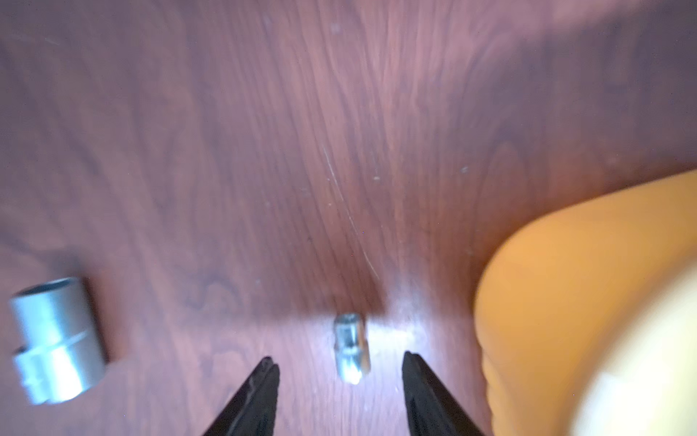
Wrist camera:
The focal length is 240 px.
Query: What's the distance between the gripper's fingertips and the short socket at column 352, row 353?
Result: 0.011 m
